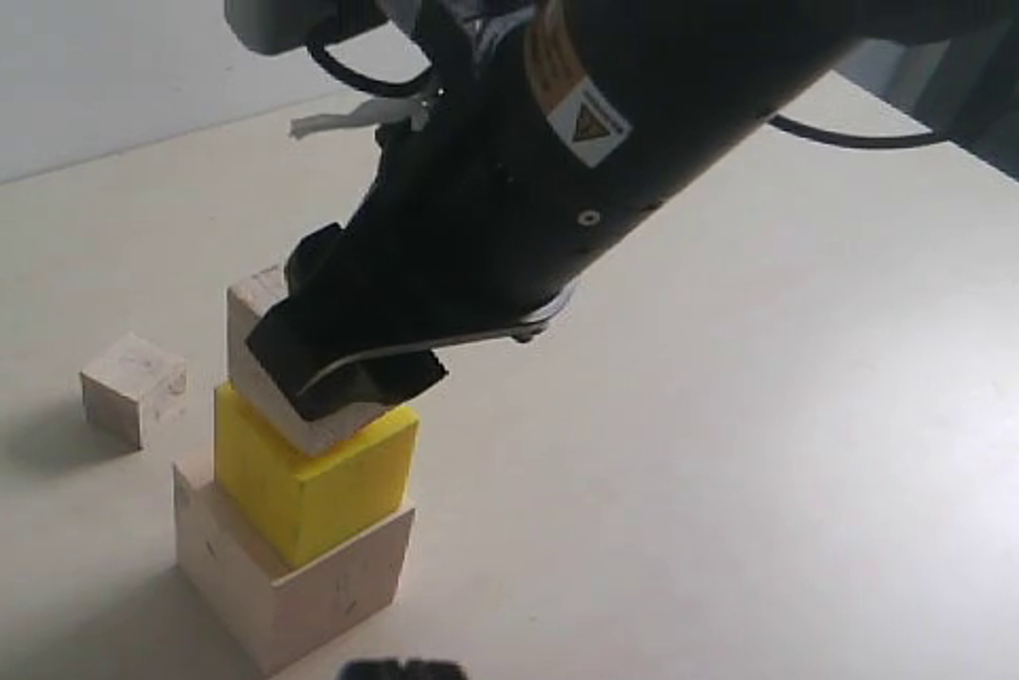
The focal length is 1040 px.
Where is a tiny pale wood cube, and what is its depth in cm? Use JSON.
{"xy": [134, 386], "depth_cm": 54.9}
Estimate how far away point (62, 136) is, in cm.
71.3
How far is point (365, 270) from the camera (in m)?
0.323
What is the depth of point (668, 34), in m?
0.240
